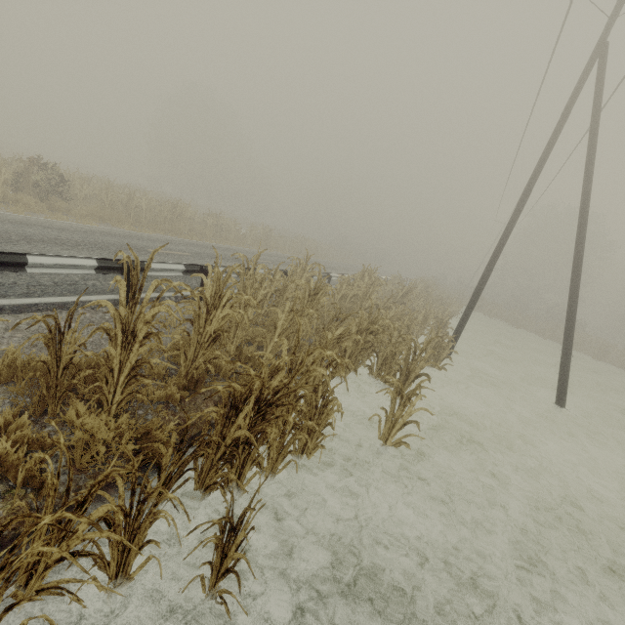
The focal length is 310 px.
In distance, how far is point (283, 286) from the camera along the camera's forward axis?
815cm

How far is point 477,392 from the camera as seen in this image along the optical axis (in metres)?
10.3

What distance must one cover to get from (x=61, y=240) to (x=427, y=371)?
11624 mm

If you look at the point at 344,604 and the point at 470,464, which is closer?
the point at 344,604

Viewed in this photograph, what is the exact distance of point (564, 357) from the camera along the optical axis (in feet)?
33.5

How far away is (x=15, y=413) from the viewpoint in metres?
3.03

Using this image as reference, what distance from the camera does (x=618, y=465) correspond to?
8383 millimetres

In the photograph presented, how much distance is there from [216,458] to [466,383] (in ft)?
32.8

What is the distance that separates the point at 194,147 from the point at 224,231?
3146cm

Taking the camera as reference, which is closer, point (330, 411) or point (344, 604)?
point (344, 604)

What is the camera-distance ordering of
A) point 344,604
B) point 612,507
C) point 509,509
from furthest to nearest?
point 612,507 → point 509,509 → point 344,604

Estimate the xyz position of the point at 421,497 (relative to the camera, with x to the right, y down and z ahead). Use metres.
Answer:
(1.64, 2.79, 4.72)

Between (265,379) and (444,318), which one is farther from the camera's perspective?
(444,318)

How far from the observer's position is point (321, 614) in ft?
9.32

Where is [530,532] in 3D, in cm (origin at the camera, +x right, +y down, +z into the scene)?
(335, 338, 480)

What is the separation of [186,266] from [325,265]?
62.5 ft

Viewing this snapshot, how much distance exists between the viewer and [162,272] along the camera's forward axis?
7086 millimetres

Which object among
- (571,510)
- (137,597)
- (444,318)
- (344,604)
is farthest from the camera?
(444,318)
